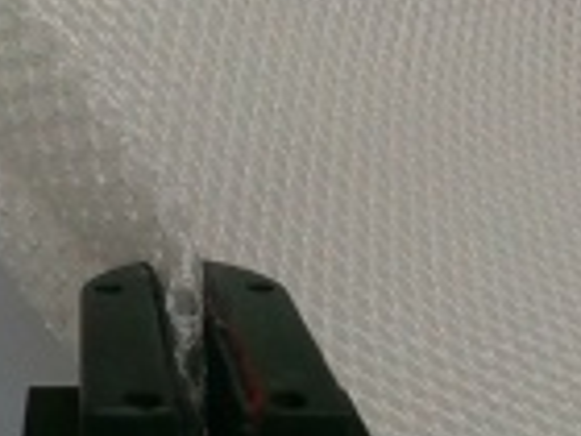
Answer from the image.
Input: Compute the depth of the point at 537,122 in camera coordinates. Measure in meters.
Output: 0.209 m.
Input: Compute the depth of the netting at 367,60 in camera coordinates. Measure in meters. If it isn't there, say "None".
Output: 0.195 m.
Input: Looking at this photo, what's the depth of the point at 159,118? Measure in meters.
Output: 0.165 m.
